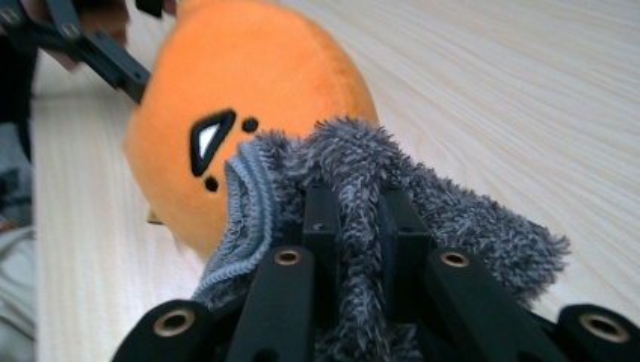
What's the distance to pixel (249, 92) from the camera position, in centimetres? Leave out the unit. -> 13.5
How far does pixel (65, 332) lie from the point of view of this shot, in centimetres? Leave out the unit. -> 16.4
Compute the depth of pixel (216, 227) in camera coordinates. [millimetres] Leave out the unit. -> 127
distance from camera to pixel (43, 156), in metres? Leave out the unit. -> 0.255
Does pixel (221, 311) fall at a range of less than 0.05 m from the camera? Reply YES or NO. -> NO
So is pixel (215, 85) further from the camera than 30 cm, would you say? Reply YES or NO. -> NO
